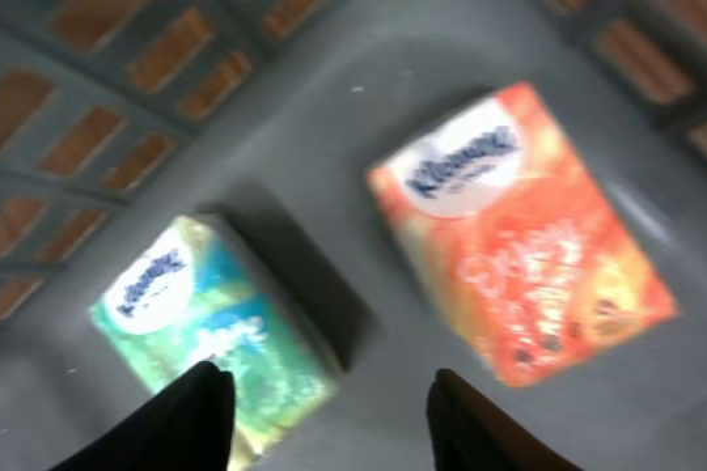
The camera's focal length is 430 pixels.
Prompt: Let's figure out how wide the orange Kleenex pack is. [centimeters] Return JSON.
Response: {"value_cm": 5.2}

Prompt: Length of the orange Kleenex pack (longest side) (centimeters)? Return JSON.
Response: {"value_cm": 7.5}

